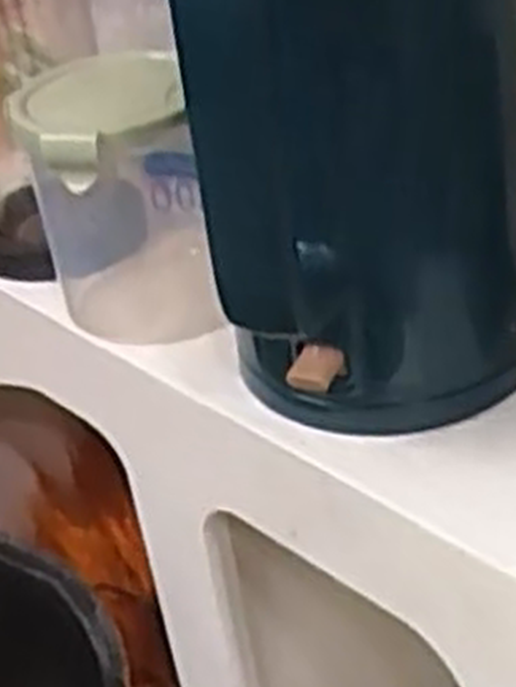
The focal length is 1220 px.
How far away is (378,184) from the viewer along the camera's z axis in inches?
18.51

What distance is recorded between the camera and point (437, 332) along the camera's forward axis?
0.507 m

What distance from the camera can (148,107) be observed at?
1.784ft

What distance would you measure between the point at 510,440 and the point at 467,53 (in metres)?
0.159

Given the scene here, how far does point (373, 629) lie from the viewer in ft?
2.686

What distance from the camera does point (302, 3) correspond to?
411mm

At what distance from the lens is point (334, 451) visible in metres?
0.513

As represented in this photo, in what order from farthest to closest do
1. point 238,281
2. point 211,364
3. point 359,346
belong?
1. point 211,364
2. point 359,346
3. point 238,281

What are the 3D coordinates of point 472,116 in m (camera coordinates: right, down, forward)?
(0.086, -0.091, 0.485)

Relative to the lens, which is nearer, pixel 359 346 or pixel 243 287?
pixel 243 287

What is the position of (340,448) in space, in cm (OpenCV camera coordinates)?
(3.5, 4.4, 51.5)

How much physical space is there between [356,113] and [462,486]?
0.152m

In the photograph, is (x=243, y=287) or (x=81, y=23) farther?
(x=81, y=23)

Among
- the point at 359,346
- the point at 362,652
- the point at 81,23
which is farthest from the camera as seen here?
the point at 362,652

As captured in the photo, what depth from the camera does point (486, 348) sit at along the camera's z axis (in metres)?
0.522

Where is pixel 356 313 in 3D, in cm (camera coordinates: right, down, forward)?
(3.9, -1.2, 48.4)

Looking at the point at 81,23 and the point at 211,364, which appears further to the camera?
the point at 81,23

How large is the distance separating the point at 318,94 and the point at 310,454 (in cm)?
15.3

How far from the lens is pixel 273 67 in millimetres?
411

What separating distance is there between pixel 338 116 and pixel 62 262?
244 millimetres

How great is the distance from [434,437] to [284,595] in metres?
0.275

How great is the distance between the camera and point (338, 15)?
0.425 meters

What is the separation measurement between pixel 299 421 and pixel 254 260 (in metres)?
0.119
